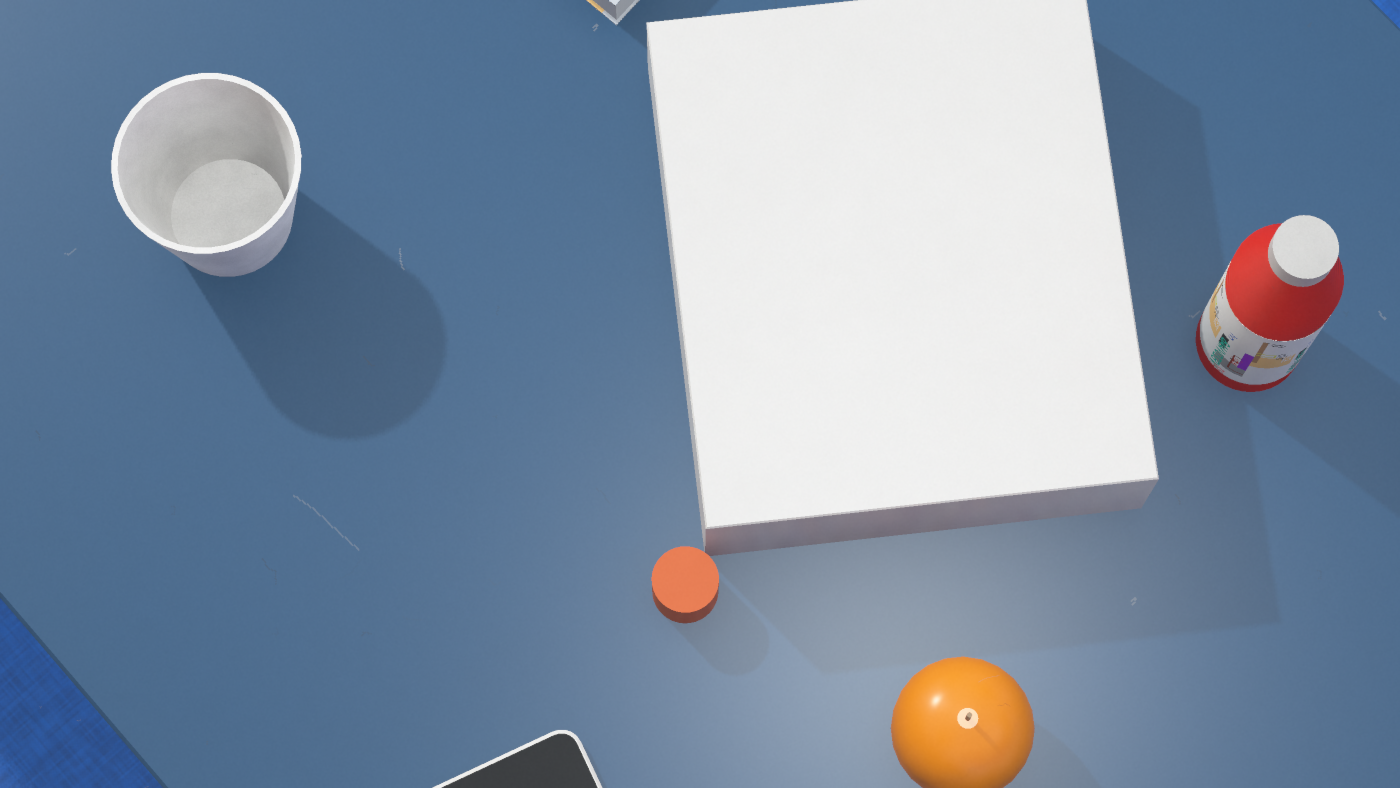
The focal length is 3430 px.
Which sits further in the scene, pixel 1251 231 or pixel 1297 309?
pixel 1251 231

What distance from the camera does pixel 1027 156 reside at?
5.440 ft

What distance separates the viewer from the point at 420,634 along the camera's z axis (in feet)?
5.465

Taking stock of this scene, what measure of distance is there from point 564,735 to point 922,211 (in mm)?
305

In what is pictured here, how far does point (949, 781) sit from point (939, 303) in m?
0.228

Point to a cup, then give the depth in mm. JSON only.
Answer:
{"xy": [210, 172], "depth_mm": 1719}

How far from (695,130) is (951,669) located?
0.288 m

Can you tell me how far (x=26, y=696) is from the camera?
8.293ft

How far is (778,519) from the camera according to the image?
63.51 inches

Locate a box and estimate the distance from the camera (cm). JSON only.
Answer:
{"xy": [897, 270], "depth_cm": 164.4}

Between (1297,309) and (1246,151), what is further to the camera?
(1246,151)

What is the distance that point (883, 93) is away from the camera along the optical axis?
1.666 metres

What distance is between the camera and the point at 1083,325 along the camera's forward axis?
1.637m

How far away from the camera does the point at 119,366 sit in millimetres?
1698

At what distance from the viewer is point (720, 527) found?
1613 millimetres

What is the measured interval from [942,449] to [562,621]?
0.674 ft

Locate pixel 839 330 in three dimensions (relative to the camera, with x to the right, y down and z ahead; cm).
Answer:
(6.7, -3.0, 163.6)

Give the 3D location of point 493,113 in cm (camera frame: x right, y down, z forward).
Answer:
(-10.4, -14.2, 173.2)
